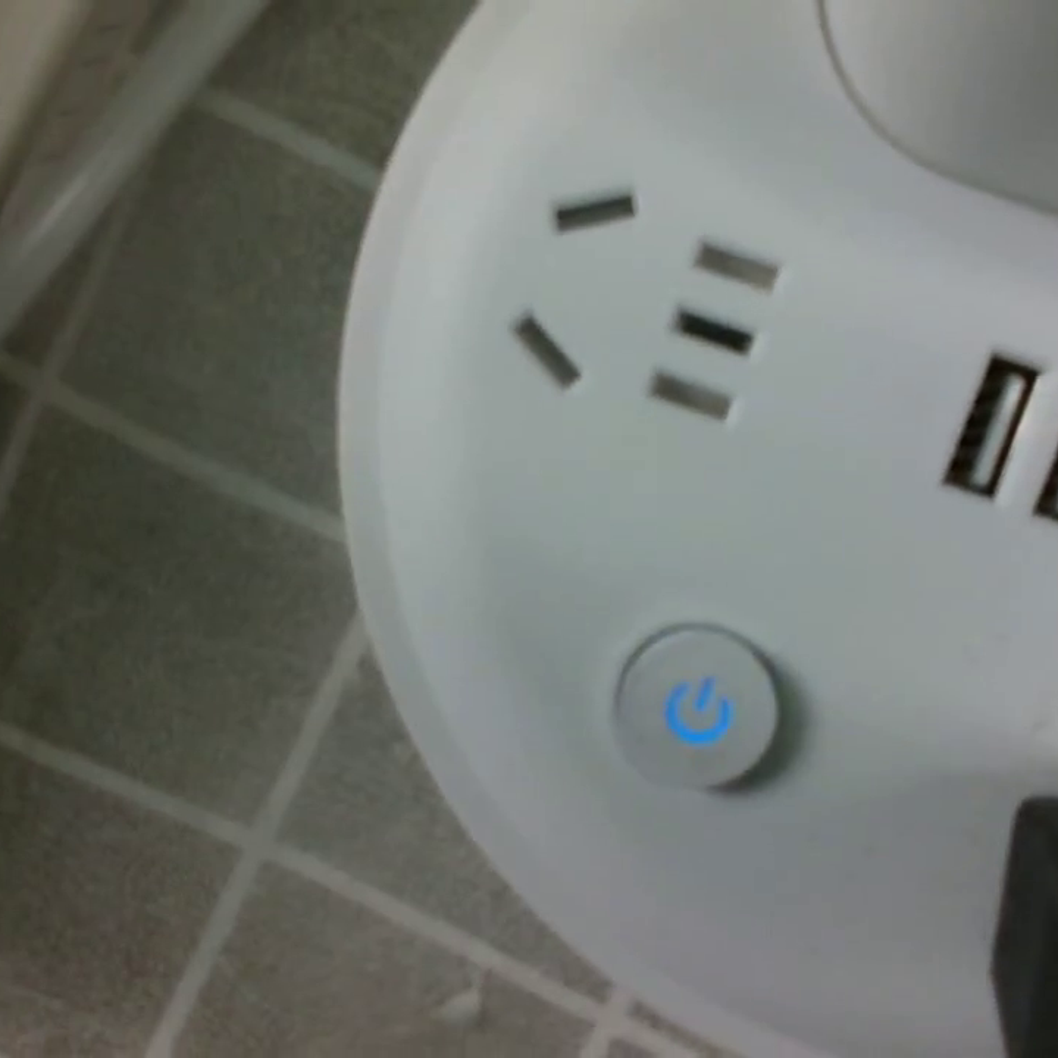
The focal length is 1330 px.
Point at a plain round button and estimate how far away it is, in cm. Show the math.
Location: (694, 710)
Opposite edges: (614, 707), (778, 707)
Apparent size = 778 - 614 = 164 px
Actual size: about 1.5 cm
Depth = focal length * actual size / apparent size = 1330 * 1.5 / 164 = 12.2 cm
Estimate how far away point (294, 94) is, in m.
0.152
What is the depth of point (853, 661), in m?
0.126
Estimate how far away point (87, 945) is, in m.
0.165
